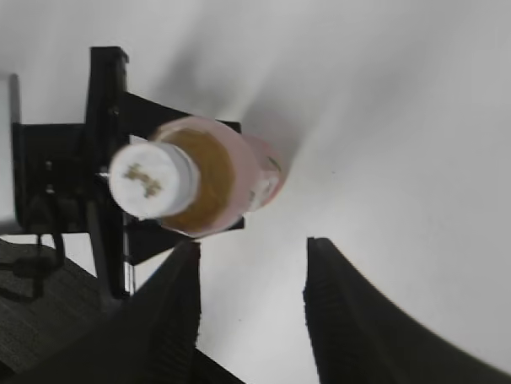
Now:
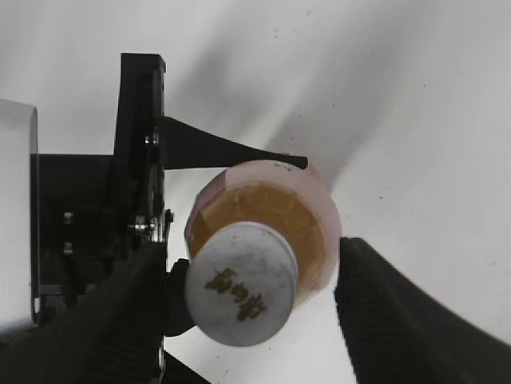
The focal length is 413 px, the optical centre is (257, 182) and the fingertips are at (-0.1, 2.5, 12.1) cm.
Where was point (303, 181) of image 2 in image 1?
[217, 127]
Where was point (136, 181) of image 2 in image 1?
[101, 143]
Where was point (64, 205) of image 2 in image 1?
[46, 156]
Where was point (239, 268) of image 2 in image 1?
[142, 161]
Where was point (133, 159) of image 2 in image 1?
[99, 125]
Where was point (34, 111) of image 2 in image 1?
[14, 76]
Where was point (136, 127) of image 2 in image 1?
[102, 102]
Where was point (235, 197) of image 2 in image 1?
[165, 135]
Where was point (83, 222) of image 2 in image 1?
[60, 167]
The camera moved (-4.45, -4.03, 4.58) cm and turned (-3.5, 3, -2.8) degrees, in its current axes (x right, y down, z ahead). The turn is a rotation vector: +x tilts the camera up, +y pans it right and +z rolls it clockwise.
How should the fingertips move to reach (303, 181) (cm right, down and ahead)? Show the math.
In image 1: (217, 127)
Lens distortion: small
Corrected for the turn = (217, 127) rotated by (3.5, -3, 2.8) degrees = (198, 98)
Parallax in x = 198 - 303 = -105 px
Pixels from centre = 198 - 257 = -59 px
Depth = (focal length × move right - pixels from centre × move ahead) / parallax = (413 × (-4.45) - (-59) × 4.58) / (-105) = (-1837.85 - (-270.22)) / (-105) = -1567.63 / (-105) = 14.9 cm
Right of the camera = (x - centre x) × depth / focal length = (303 - 257) × 14.9 / 413 = 1.7 cm
Down from the camera = (y - centre y) × depth / focal length = (181 - 182) × 14.9 / 413 = 0.0 cm
Offset = (right, down, depth) - fingertips = (1.7, 0.0, 14.9) - (-0.1, 2.5, 12.1) = (1.8, -2.5, 2.8) cm
Is that point where the fingertips would close? no
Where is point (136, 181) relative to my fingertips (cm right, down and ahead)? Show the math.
In image 1: (101, 143)
Lens distortion: small
Corrected for the turn = (101, 143) rotated by (3.5, -3, 2.8) degrees = (77, 108)
Parallax in y = 108 - 181 = -73 px
Pixels from centre = 108 - 182 = -74 px
Depth = (focal length × move down - pixels from centre × move ahead) / parallax = (413 × (-4.03) - (-74) × 4.58) / (-73) = (-1664.39 - (-338.92)) / (-73) = -1325.47 / (-73) = 18.2 cm
Right of the camera = (x - centre x) × depth / focal length = (136 - 257) × 18.2 / 413 = -5.3 cm
Down from the camera = (y - centre y) × depth / focal length = (181 - 182) × 18.2 / 413 = 0.0 cm
Offset = (right, down, depth) - fingertips = (-5.3, 0.0, 18.2) - (-0.1, 2.5, 12.1) = (-5.2, -2.5, 6.1) cm
Is that point where the fingertips would close? no
